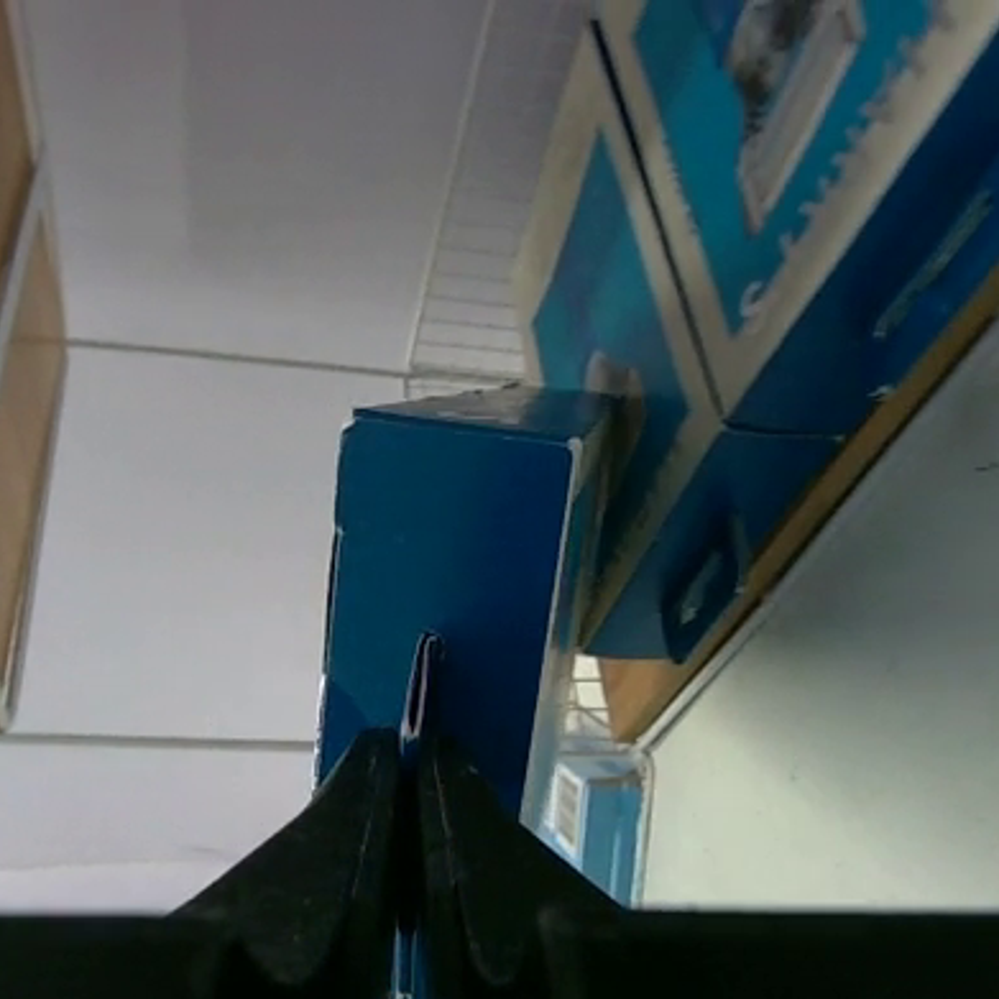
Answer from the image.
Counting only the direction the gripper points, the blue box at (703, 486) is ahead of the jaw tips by 112 mm.
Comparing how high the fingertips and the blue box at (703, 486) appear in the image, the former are lower.
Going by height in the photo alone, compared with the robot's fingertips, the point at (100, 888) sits lower.
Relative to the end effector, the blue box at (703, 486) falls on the right.
